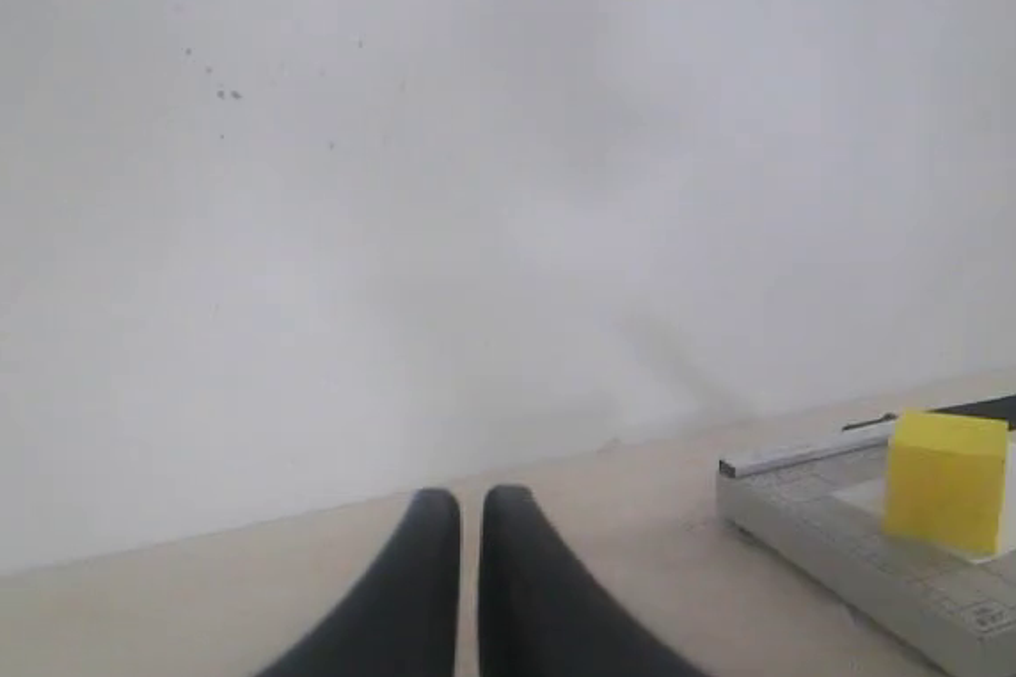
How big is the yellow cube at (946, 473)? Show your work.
Physical span ≈ 7.4 cm
Edge pixels: (939, 542), (952, 417)
Apparent span = √((952 − 939)² + (542 − 417)²) = 126 px
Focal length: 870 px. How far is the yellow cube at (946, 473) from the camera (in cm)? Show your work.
Distance = focal length × physical span ÷ apparent span = 870 × 7.4 ÷ 126 = 51.1 cm
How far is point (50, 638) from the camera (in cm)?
55.3
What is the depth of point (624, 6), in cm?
66.2
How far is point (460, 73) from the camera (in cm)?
63.8
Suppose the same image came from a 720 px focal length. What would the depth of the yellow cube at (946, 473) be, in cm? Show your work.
Distance = focal length × physical span ÷ apparent span = 720 × 7.4 ÷ 126 = 42.3 cm
